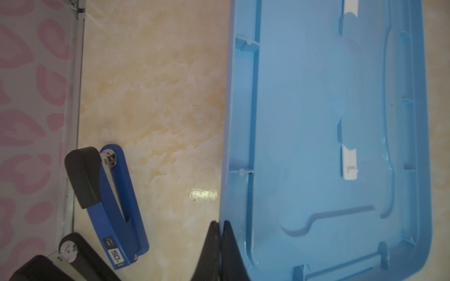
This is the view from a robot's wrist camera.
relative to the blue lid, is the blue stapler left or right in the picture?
left
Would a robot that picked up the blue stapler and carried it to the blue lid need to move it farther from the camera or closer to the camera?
closer
